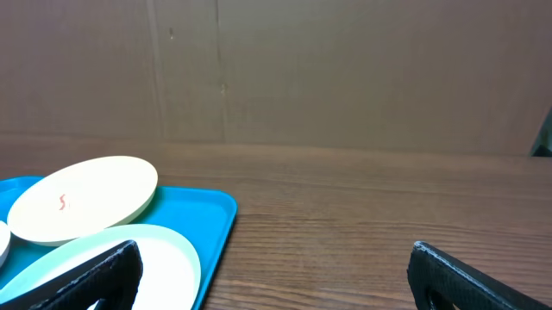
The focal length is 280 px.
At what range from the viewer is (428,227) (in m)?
0.375

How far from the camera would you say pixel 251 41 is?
548mm

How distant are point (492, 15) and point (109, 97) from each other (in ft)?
2.549

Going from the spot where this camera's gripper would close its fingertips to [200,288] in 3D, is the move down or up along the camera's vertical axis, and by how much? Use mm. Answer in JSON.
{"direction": "down", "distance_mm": 104}

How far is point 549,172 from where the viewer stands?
0.507 meters

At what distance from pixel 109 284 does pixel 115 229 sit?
301 mm

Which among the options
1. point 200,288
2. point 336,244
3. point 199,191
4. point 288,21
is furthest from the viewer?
point 288,21

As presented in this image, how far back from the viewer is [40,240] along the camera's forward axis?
0.320m

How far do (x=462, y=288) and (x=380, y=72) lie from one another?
534mm

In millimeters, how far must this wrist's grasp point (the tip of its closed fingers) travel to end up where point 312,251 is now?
263

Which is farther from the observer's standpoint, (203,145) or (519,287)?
(203,145)

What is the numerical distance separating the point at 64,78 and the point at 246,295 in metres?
0.649

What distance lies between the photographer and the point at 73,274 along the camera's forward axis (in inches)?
2.68

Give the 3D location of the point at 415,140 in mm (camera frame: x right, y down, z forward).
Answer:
(298, -28, 586)

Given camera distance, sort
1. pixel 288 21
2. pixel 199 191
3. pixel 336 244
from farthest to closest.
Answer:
pixel 288 21 → pixel 199 191 → pixel 336 244

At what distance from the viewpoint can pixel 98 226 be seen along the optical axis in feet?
1.210

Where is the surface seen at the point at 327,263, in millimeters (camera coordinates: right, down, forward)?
(62, 127, 321)

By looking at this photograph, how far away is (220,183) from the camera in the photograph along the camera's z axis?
0.482 meters

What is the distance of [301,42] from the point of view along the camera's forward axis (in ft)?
1.762

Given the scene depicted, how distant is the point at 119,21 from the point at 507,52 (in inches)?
29.20

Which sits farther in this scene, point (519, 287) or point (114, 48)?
point (114, 48)

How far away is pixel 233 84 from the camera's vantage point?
23.12 inches

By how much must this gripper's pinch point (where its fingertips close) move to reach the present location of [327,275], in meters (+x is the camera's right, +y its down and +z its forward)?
(0.060, 0.099, 0.213)

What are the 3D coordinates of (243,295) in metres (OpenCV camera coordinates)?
(-0.030, 0.145, 0.284)

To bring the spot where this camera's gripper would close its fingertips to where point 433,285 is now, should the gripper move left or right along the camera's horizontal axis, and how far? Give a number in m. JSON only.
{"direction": "right", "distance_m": 0.047}

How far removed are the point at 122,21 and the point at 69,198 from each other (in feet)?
1.206

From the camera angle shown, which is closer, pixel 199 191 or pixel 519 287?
pixel 519 287
